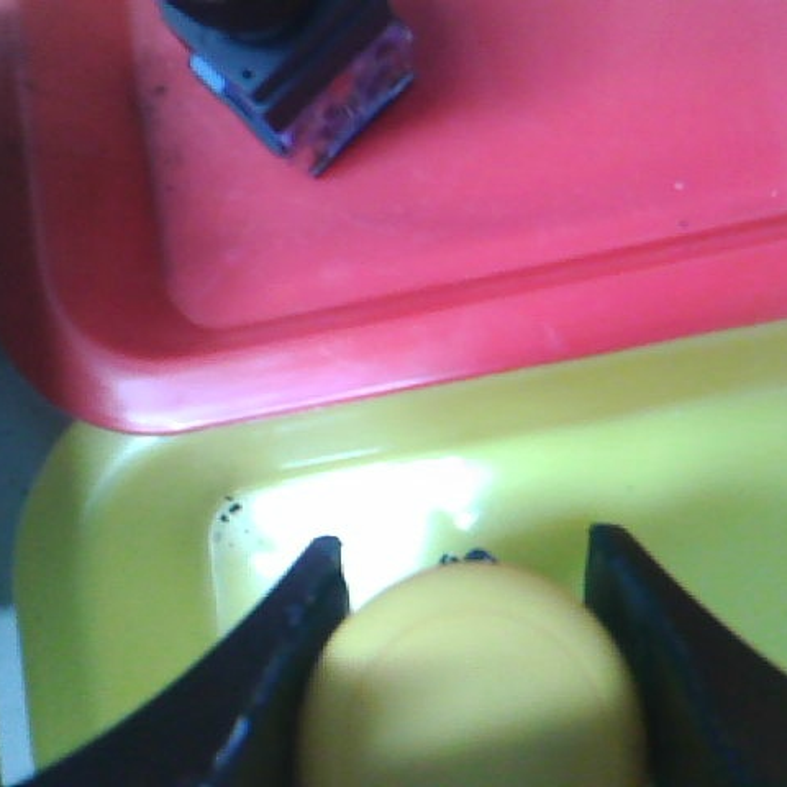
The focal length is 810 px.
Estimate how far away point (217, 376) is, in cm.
14.9
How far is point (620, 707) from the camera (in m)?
0.086
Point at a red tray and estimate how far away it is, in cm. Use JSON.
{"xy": [599, 176], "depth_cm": 17.6}
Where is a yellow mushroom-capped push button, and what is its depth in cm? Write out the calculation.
Location: (474, 676)
Endpoints: (313, 674), (628, 674)
Apparent span = 628 - 313 = 315 px
Real span: about 3.4 cm
Distance from the camera = focal length * real span / apparent span = 810 * 3.4 / 315 = 8.7 cm
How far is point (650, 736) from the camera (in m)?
0.084
